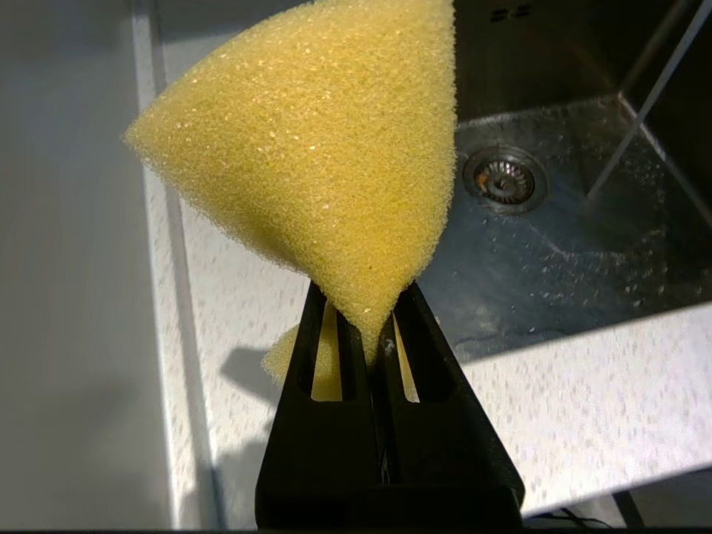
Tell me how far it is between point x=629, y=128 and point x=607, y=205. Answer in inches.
4.8 in

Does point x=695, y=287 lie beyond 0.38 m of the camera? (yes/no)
yes

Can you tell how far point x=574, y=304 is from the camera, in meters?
0.490 m

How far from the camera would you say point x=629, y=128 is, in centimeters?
59.9 cm

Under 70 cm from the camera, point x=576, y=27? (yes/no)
yes

